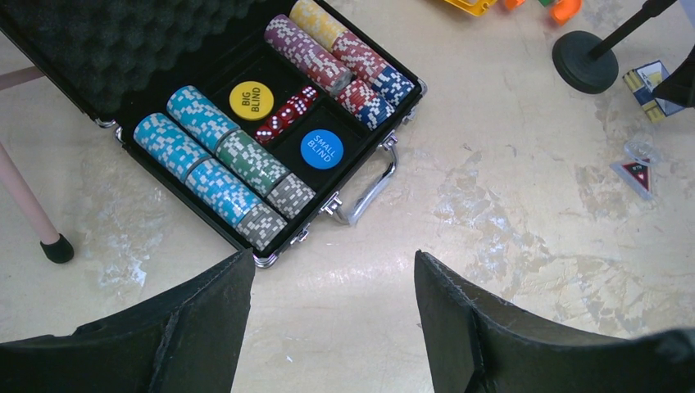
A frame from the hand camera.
Please work out how wide the blue disc seen at (x=322, y=145) is. Reply in plain English.
The width of the blue disc seen at (x=322, y=145) is 0.049 m.
The yellow disc seen at (x=252, y=100) less wide than 0.02 m? Yes or no?
No.
